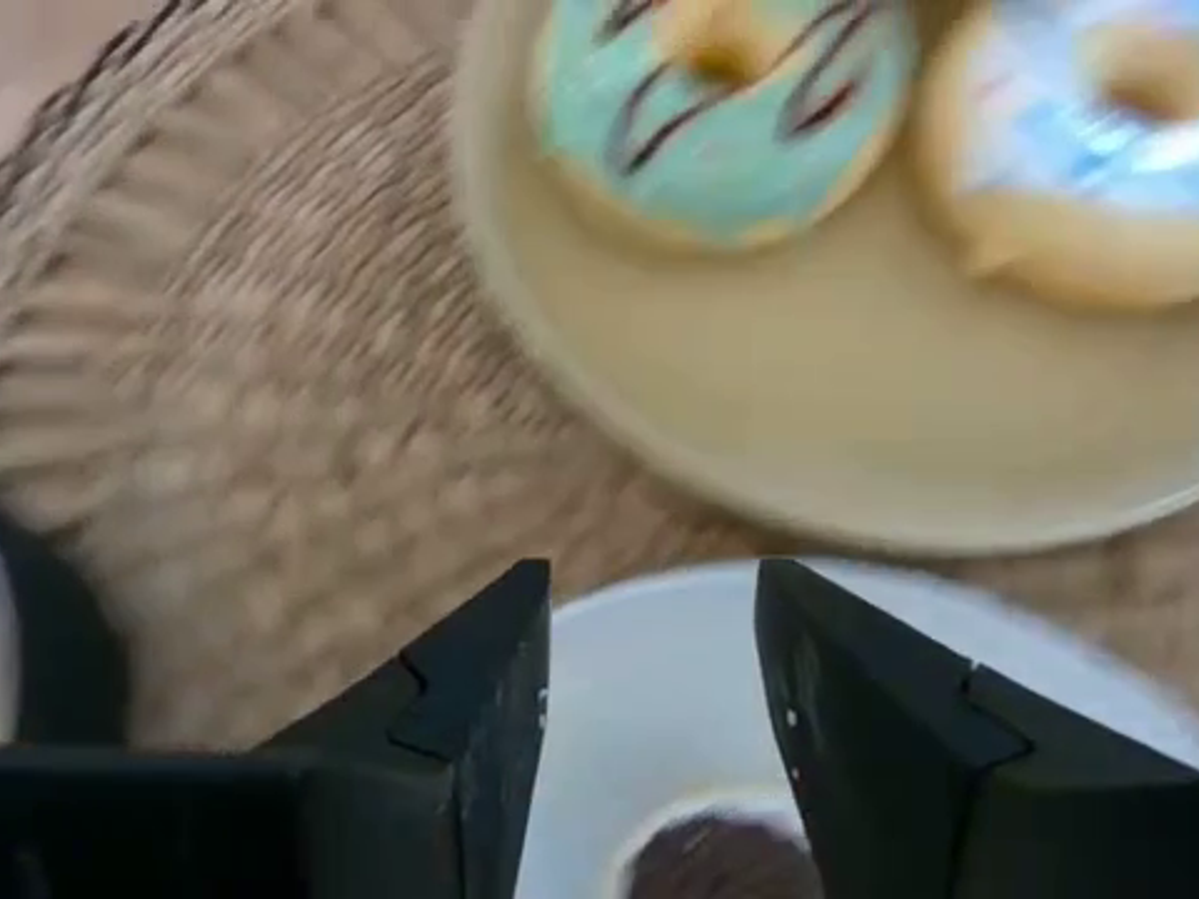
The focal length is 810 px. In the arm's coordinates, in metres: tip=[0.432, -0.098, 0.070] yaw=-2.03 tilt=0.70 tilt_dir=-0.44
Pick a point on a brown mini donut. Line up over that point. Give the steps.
Brown mini donut: pixel (715, 855)
Spot straight below the gripper: (617, 649)
Offset right in the picture ≈ 0.018 m
Offset up in the picture ≈ -0.038 m
Picture right, in the arm's axes = (cos(yaw), sin(yaw)) = (cos(-2.03), sin(-2.03)) = (-0.443, -0.896)
Picture up, in the arm's axes = (-sin(yaw), cos(yaw)) = (0.896, -0.443)
Move = offset right · picture right + offset up · picture up = 0.018 · (-0.443, -0.896) + (-0.038) · (0.896, -0.443) = (-0.042, 0.001) m
Goal = tip + move = (0.432, -0.098) + (-0.042, 0.001) = (0.390, -0.097) m
Length of the move = √((-0.042)² + 0.001²) = 0.042 m
Lined up to begin with (within 0.02 m)? 0.042 ≥ 0.02, so no
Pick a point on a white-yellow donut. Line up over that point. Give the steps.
White-yellow donut: pixel (1137, 113)
Spot straight below the gripper: (617, 649)
Offset right in the picture ≈ 0.110 m
Offset up in the picture ≈ 0.106 m
Picture right, in the arm's axes = (cos(yaw), sin(yaw)) = (cos(-2.03), sin(-2.03)) = (-0.443, -0.896)
Picture up, in the arm's axes = (-sin(yaw), cos(yaw)) = (0.896, -0.443)
Move = offset right · picture right + offset up · picture up = 0.110 · (-0.443, -0.896) + 0.106 · (0.896, -0.443) = (0.046, -0.146) m
Goal = tip + move = (0.432, -0.098) + (0.046, -0.146) = (0.478, -0.244) m
Length of the move = √(0.046² + (-0.146)²) = 0.153 m
Lined up to begin with (within 0.02 m)? 0.153 ≥ 0.02, so no
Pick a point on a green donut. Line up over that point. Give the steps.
Green donut: pixel (723, 91)
Spot straight below the gripper: (617, 649)
Offset right in the picture ≈ 0.024 m
Offset up in the picture ≈ 0.113 m
Picture right, in the arm's axes = (cos(yaw), sin(yaw)) = (cos(-2.03), sin(-2.03)) = (-0.443, -0.896)
Picture up, in the arm's axes = (-sin(yaw), cos(yaw)) = (0.896, -0.443)
Move = offset right · picture right + offset up · picture up = 0.024 · (-0.443, -0.896) + 0.113 · (0.896, -0.443) = (0.091, -0.072) m
Goal = tip + move = (0.432, -0.098) + (0.091, -0.072) = (0.523, -0.170) m
Length of the move = √(0.091² + (-0.072)²) = 0.116 m
Lined up to begin with (within 0.02 m)? 0.116 ≥ 0.02, so no
